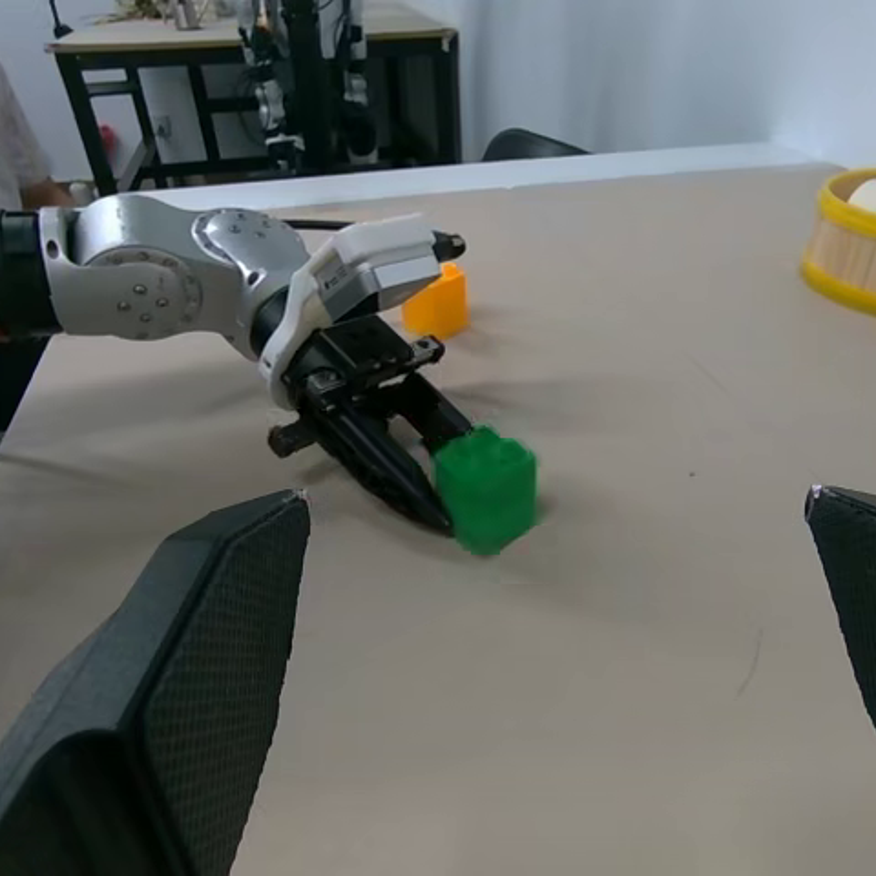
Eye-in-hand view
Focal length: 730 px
If the green cube near (486, 475) were moved to exactly where the orange-yellow cube near (437, 311) is, would it look smaller in the photo?
Answer: yes
Suppose the wrist-camera picture is spun 180 degrees. Of the green cube near (486, 475) or the orange-yellow cube near (437, 311), which ends up closer to the image's top?
Answer: the green cube
